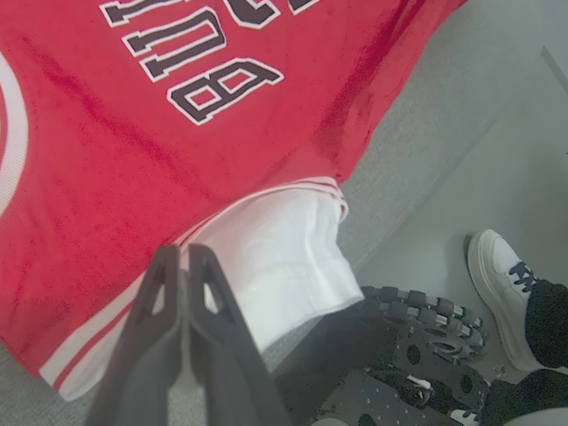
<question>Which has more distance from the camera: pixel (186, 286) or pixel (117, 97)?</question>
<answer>pixel (117, 97)</answer>
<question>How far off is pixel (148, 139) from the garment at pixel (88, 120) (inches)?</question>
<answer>1.1</answer>
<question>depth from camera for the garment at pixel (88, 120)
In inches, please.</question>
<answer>7.3</answer>
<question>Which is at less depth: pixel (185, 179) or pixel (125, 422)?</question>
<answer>pixel (125, 422)</answer>
